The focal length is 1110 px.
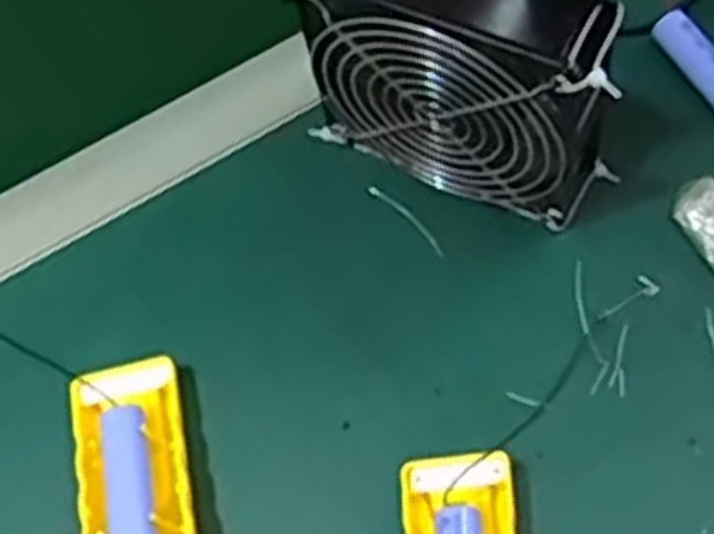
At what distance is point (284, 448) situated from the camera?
18.25 inches

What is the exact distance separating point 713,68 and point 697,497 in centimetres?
19.6

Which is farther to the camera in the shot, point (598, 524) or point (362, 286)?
point (362, 286)

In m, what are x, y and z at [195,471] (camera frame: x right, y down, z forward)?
(-0.065, 0.083, 0.461)

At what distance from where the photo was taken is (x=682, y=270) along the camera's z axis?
1.539 feet

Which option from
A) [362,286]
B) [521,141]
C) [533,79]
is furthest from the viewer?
[362,286]

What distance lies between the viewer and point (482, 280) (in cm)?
48.2

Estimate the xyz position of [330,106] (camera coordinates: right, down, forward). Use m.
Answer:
(-0.012, -0.072, 0.498)

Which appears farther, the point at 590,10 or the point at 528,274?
the point at 528,274

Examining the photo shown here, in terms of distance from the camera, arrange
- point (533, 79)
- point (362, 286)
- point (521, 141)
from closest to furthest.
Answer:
point (533, 79) → point (521, 141) → point (362, 286)

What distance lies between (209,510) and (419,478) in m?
0.086

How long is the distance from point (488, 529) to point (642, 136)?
0.640 feet

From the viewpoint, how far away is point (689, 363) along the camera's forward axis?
45.3 cm

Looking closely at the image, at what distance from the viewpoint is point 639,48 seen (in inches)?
20.37

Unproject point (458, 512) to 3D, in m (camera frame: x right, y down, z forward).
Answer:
(0.038, 0.091, 0.414)

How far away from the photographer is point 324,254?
495 mm

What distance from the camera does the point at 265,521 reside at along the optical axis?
0.452 m

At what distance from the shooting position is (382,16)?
0.414 metres

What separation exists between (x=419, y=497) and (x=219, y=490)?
83mm

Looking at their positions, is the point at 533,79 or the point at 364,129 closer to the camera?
the point at 533,79

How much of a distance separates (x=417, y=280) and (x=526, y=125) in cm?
9.4

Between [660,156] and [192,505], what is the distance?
0.254 metres

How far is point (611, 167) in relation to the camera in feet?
1.620
